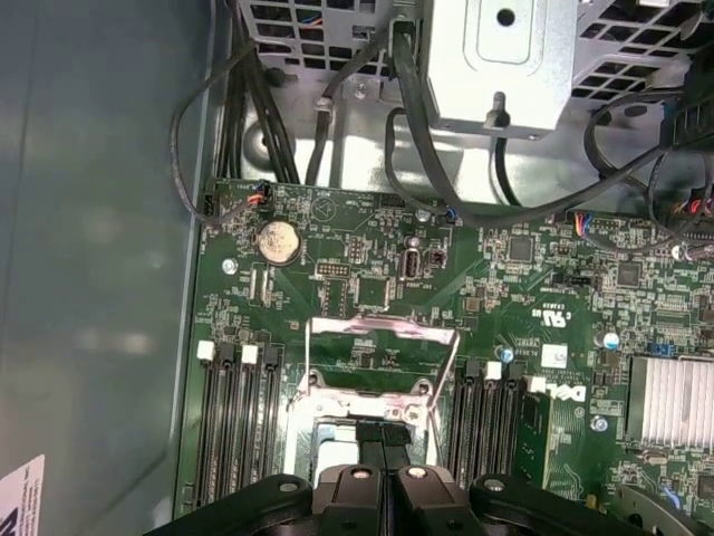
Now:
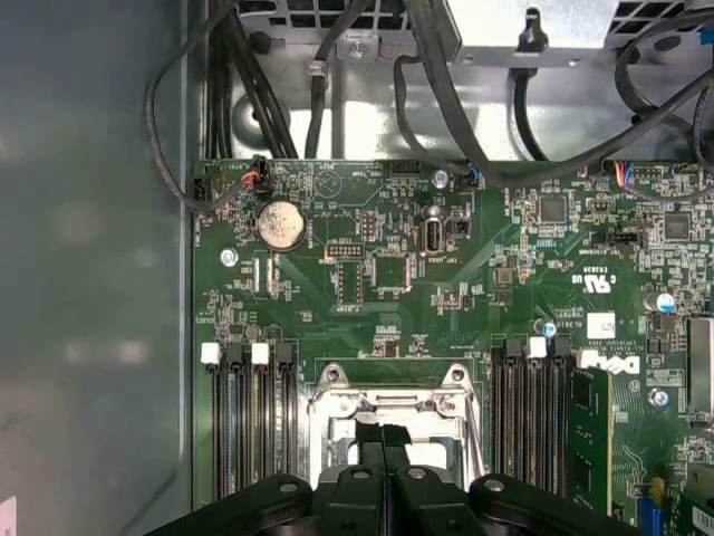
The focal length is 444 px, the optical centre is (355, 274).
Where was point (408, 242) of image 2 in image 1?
[390, 267]
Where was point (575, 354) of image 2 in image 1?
[526, 379]
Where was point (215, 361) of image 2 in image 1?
[209, 357]
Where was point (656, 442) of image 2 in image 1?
[594, 464]
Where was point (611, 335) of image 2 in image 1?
[563, 365]
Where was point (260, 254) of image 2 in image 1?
[257, 265]
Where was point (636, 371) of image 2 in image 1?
[582, 399]
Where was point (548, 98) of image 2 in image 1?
[526, 150]
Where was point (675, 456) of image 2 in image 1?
[610, 477]
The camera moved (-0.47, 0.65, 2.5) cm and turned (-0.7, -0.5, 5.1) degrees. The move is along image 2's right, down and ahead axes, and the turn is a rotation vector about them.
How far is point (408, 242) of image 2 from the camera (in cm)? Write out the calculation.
Same point in image 1: (390, 267)
Lens distortion: small
Corrected for the turn = (390, 267) rotated by (0.7, 0.5, -5.1) degrees = (393, 258)
Disparity in y = 258 − 242 = 16 px
Pixels from centre = 258 − 274 = -16 px
Depth = (focal length × move down − pixels from centre × move ahead) ÷ disparity = (444 × 0.65 − (-16) × 2.5) ÷ 16 = (288.6 − (-40)) ÷ 16 = 328.6 ÷ 16 = 20.5 cm
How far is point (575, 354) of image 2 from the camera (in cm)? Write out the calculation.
Same point in image 1: (526, 379)
Lens distortion: small
Corrected for the turn = (526, 379) rotated by (0.7, 0.5, -5.1) degrees = (538, 358)
Disparity in x = 538 − 575 = -37 px
Pixels from centre = 538 − 355 = 183 px
Depth = (focal length × move right − pixels from centre × move ahead) ÷ disparity = (444 × (-0.47) − 183 × 2.5) ÷ (-37) = (-208.68 − 457.5) ÷ (-37) = -666.18 ÷ (-37) = 18.0 cm
